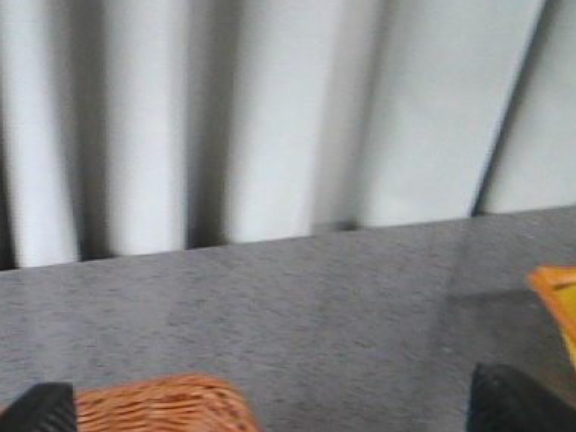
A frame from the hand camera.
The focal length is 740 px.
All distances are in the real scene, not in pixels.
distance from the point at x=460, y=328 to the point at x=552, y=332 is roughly 80mm
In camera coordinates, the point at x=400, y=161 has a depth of 695mm.
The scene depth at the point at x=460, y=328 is 631mm.
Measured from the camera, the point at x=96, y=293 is 619mm away.
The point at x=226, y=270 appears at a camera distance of 657mm.
